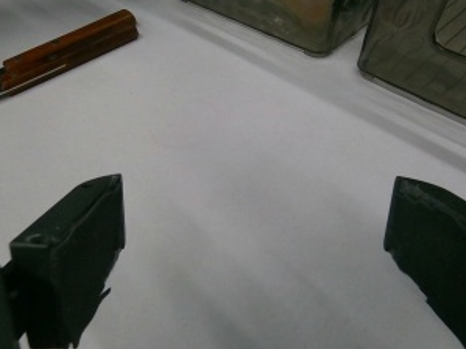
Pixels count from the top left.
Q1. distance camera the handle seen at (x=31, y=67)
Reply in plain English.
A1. It's roughly 22.4 cm from the lens.

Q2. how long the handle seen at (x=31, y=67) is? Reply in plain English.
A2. It's about 9.8 cm long.

